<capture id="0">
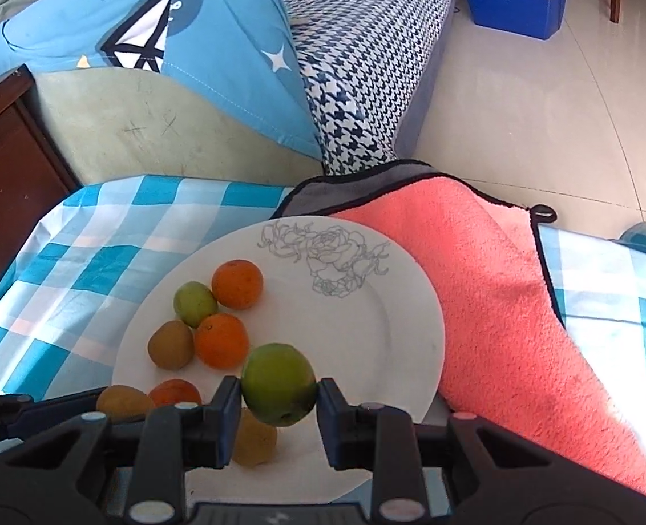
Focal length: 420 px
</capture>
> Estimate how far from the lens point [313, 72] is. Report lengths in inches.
14.9
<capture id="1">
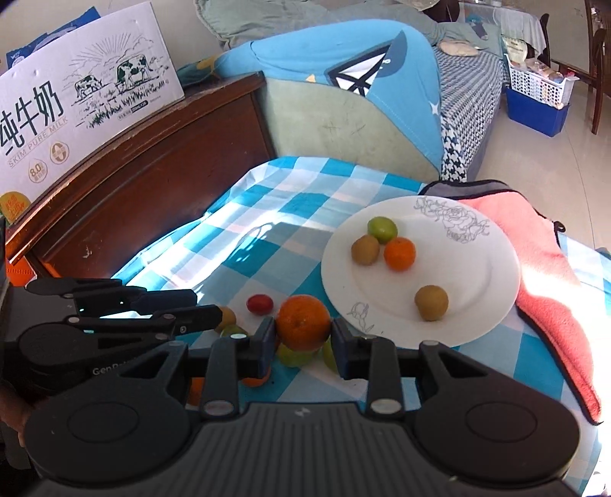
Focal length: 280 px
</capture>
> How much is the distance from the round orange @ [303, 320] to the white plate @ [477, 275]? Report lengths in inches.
7.8
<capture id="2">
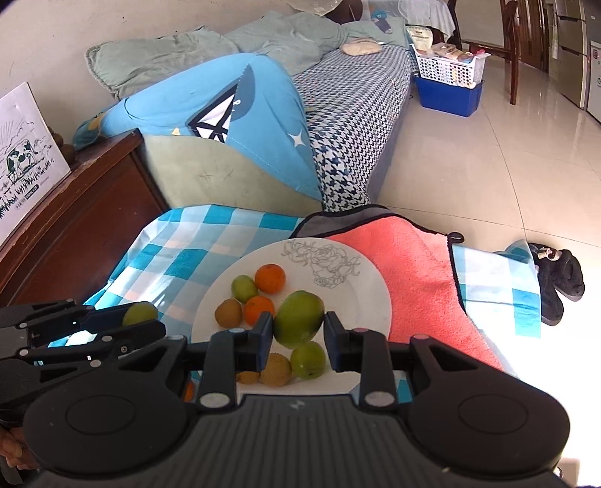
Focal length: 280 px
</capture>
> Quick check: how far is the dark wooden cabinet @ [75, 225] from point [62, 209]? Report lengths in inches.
1.7
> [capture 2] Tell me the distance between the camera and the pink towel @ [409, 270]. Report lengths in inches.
10.1
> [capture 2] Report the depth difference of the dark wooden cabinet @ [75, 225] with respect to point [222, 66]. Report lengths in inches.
2.2
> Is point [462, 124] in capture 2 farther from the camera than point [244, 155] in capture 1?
yes
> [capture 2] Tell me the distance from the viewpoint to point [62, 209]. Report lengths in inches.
12.0
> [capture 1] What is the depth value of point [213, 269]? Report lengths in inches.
13.5
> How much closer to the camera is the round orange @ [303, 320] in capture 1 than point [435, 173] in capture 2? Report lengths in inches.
31.7
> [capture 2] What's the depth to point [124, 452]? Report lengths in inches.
1.4
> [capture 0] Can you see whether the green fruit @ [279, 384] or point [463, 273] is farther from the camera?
point [463, 273]
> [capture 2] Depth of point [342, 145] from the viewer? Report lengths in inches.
19.9
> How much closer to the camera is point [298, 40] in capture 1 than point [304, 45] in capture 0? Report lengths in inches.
4.0
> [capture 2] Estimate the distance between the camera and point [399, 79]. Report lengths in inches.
38.4
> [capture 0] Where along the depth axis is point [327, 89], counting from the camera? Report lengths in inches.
15.7
